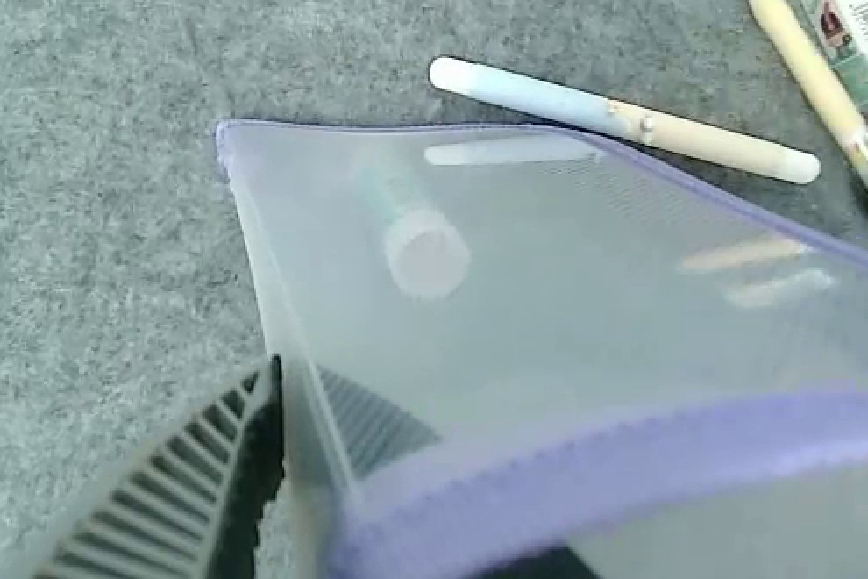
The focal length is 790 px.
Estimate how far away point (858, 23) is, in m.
0.287
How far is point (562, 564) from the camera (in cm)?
8.5
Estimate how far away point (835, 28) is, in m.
0.292
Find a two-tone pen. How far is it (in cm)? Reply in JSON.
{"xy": [614, 121], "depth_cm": 27.9}
